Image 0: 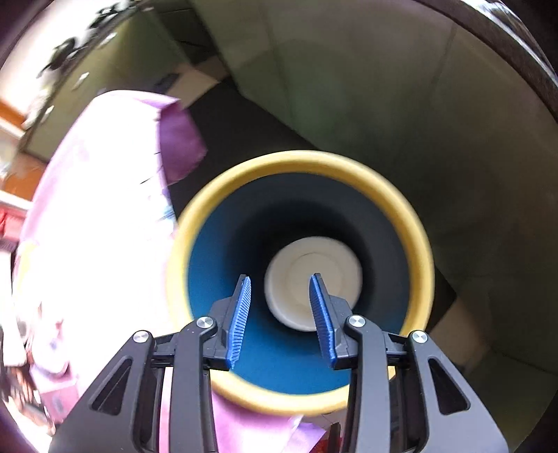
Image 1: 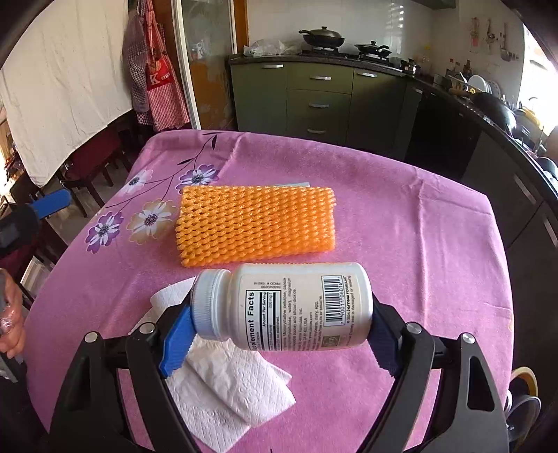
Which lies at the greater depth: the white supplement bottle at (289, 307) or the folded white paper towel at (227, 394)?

The folded white paper towel.

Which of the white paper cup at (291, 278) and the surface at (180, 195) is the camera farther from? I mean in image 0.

The surface at (180, 195).

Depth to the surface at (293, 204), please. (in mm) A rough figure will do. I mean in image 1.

181 millimeters.

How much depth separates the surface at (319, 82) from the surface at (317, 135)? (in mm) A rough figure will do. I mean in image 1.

316 millimeters.

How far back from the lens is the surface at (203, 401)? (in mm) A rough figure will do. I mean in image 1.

110 millimeters.

